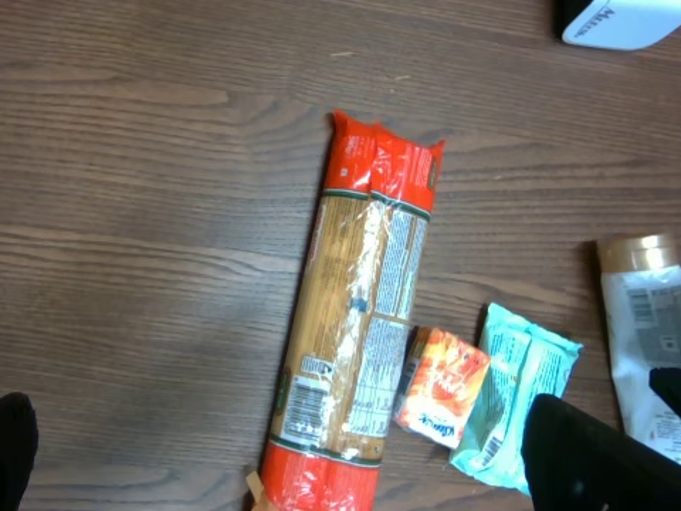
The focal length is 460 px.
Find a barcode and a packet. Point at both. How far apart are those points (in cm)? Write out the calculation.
Barcode: pixel (304, 420), depth ≈ 31.5 cm
Packet: pixel (534, 355), depth ≈ 34.9 cm
Difference in the image plane ≈ 18.1 cm
Depth difference = 34.9 − 31.5 = 3.4 cm
Distance = √(difference in the image plane² + depth difference²) = √(18.1² + 3.4²) = 18.4 cm
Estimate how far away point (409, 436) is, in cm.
35.6
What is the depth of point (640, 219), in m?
0.398
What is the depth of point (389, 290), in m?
0.325
